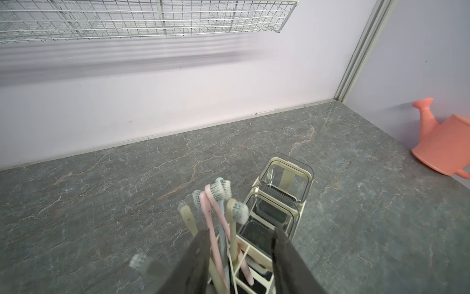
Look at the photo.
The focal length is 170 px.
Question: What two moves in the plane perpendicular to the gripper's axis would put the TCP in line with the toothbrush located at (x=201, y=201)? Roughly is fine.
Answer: left by 4 centimetres, then down by 4 centimetres

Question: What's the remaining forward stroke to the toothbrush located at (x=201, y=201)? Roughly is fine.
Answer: 6 centimetres

